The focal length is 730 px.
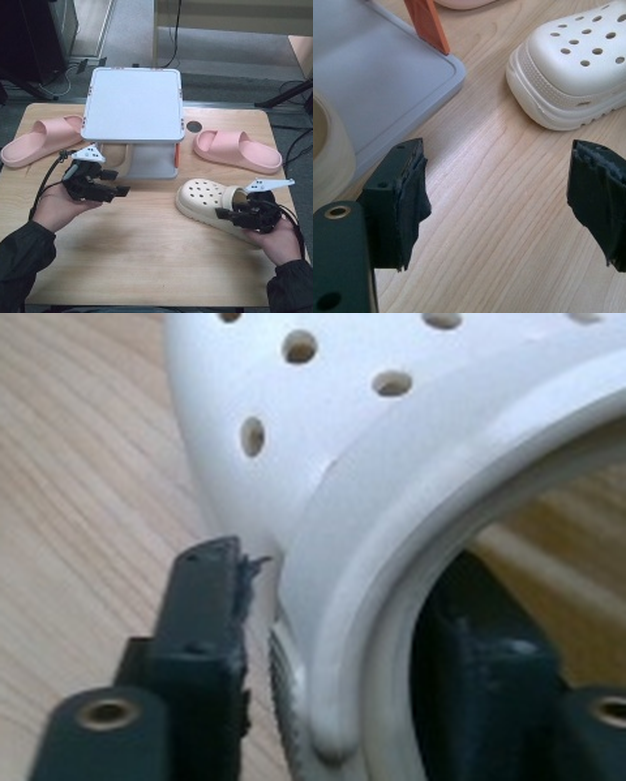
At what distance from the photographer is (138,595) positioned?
0.642 ft

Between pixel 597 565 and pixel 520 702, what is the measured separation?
0.340 feet

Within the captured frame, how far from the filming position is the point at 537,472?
0.08 m

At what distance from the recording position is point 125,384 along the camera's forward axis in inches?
9.28

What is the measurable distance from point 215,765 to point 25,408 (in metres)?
0.20

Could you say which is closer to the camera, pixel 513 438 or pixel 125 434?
pixel 513 438

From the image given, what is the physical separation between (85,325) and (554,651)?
0.744 feet

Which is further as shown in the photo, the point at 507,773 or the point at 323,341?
the point at 323,341

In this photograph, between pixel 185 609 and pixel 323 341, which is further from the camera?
pixel 323 341

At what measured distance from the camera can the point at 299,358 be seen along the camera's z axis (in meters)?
0.13

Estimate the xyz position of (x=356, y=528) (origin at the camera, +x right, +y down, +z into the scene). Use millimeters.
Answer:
(5, -2, 81)

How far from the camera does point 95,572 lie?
20.3 cm

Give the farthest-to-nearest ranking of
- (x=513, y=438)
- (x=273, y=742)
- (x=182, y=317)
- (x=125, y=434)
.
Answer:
(x=125, y=434)
(x=273, y=742)
(x=182, y=317)
(x=513, y=438)

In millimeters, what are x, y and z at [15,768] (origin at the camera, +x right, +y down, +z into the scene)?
(-76, 57, 179)

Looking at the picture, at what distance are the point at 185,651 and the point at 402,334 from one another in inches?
2.50

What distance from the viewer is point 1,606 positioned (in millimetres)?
205

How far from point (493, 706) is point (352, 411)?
4.5 cm

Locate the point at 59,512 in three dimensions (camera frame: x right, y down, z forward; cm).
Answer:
(-7.7, -1.1, 21.7)

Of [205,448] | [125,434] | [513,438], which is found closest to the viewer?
[513,438]

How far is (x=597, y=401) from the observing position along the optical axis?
0.07m

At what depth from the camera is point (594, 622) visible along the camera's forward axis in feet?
0.54

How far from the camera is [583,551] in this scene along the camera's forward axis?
6.75 inches

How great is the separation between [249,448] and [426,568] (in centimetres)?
4.3
